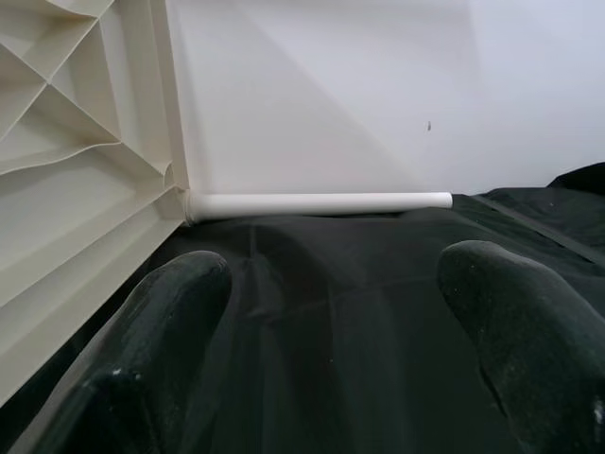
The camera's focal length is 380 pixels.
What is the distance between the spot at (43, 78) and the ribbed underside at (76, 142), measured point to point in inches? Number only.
2.4
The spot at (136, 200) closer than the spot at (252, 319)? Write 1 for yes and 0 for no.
0
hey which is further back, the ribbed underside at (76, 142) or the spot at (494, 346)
ribbed underside at (76, 142)
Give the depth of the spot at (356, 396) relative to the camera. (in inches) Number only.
8.7
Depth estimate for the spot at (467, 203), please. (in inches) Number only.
22.3
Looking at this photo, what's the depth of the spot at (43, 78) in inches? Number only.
8.8
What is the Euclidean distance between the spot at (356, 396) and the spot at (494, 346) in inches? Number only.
6.4
